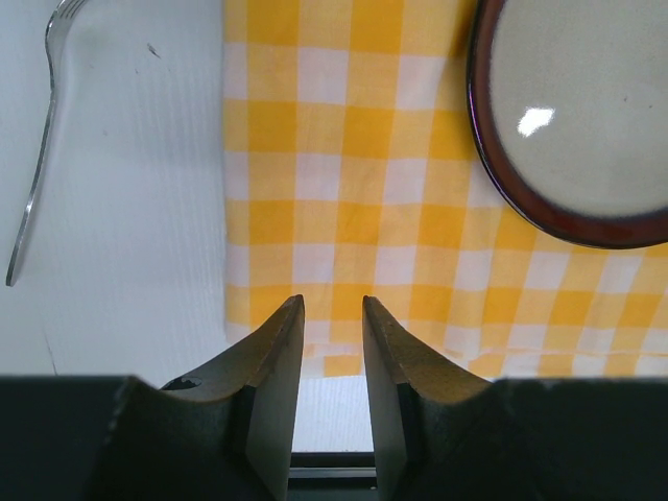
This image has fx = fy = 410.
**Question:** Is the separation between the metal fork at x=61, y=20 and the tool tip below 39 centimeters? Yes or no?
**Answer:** yes

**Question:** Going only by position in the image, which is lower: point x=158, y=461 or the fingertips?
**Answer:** point x=158, y=461

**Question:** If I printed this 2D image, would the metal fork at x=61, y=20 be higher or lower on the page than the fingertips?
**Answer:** higher

